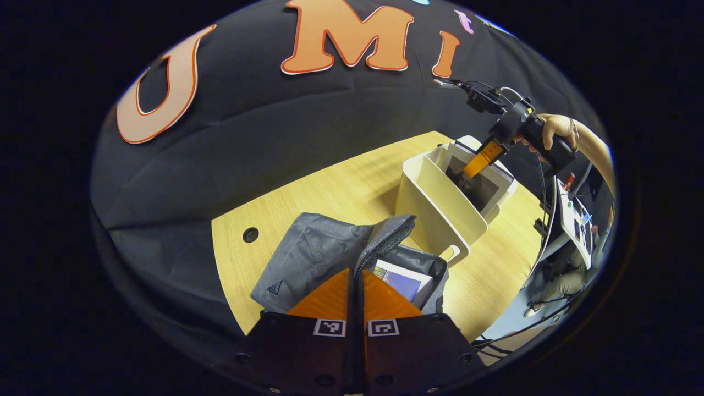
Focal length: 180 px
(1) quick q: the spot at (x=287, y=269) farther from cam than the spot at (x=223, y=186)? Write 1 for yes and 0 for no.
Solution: 0
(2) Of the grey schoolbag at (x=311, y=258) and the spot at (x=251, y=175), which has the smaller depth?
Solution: grey schoolbag at (x=311, y=258)
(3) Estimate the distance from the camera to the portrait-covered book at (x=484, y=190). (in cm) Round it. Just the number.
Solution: 31
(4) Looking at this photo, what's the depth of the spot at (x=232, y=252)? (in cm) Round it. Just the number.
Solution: 42
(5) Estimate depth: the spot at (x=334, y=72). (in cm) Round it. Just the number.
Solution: 32
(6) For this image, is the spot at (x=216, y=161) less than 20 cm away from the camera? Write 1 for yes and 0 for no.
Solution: 0
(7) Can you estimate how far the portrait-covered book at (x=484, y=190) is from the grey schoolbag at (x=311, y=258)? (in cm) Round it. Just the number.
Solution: 43
